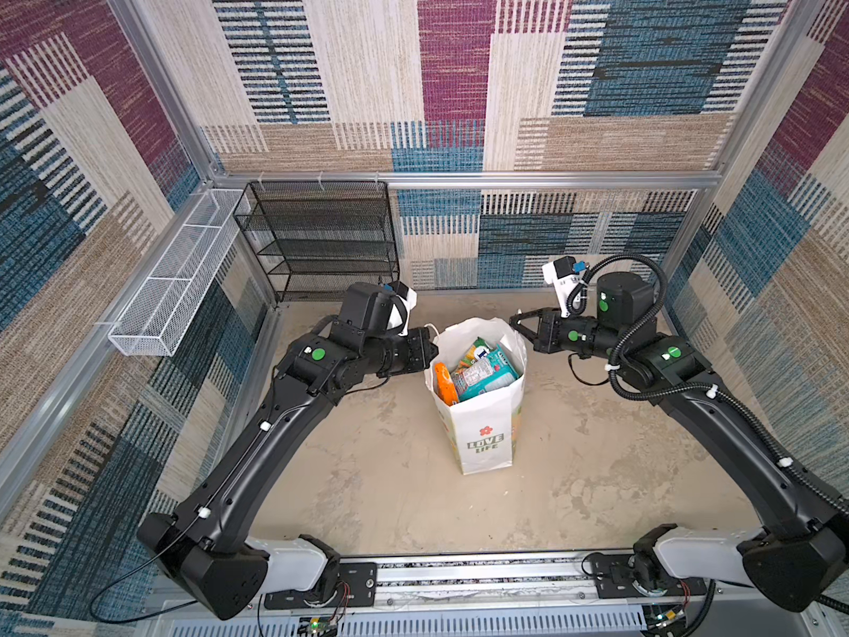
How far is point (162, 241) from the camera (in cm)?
78.3
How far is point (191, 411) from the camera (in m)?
0.874
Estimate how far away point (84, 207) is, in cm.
63.1
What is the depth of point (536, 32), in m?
0.757
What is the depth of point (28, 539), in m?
0.536
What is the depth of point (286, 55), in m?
0.774
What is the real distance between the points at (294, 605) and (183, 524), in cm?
45.4
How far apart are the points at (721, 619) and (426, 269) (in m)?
1.026
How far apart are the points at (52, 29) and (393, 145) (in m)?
0.561
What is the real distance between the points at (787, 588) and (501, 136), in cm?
89.8
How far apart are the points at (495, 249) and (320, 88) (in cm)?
59.0
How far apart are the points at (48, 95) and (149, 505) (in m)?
0.686
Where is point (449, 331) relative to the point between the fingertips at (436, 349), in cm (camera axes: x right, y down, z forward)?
2.2, -3.2, 10.2
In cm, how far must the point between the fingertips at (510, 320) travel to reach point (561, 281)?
11.5
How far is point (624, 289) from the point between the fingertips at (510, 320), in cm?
21.9
